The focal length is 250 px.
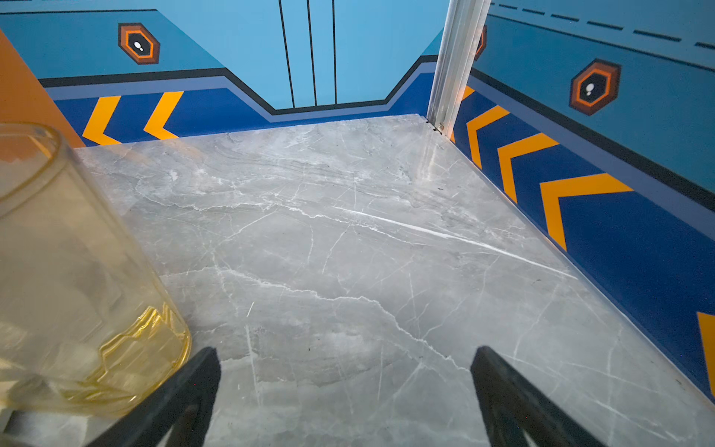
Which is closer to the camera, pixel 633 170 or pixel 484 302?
pixel 484 302

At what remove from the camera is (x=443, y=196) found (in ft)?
0.965

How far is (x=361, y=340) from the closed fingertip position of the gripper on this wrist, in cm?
9.5

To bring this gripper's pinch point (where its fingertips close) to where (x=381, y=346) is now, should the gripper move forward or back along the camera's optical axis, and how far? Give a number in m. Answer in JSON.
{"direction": "forward", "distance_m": 0.085}

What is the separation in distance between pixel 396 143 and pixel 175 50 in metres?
0.329

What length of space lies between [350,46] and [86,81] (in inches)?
14.50

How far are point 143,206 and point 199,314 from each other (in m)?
0.160

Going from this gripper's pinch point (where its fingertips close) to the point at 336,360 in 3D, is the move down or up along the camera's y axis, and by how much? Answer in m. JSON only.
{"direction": "down", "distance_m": 0.042}

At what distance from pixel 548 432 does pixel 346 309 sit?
14.7cm

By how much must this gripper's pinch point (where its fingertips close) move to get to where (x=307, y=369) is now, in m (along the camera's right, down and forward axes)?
(-0.027, 0.046, 0.074)

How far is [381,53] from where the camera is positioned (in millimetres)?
405

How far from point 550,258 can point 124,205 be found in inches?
17.40

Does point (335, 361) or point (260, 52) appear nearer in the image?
point (335, 361)

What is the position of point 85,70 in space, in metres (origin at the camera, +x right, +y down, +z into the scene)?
(-0.350, -0.181, 0.332)

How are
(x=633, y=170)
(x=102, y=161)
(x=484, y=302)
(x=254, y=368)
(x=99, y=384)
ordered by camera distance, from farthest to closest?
(x=102, y=161) > (x=633, y=170) > (x=484, y=302) > (x=254, y=368) > (x=99, y=384)

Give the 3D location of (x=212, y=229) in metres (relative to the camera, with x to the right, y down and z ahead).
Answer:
(-0.138, 0.013, 0.254)

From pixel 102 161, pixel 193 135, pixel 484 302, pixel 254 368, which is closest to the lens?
pixel 254 368

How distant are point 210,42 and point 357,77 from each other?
0.219m

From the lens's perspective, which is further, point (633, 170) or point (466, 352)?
point (633, 170)

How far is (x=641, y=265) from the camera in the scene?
0.762 ft

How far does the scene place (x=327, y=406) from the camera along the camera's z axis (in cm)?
15.5

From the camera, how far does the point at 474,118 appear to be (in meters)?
0.415

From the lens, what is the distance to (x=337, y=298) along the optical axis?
8.06 inches

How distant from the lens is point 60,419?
0.491ft

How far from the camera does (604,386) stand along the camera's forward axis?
16.4 centimetres

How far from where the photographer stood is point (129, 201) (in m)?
0.281

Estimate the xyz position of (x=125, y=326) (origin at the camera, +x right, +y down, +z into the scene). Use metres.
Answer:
(-0.113, 0.052, 0.127)
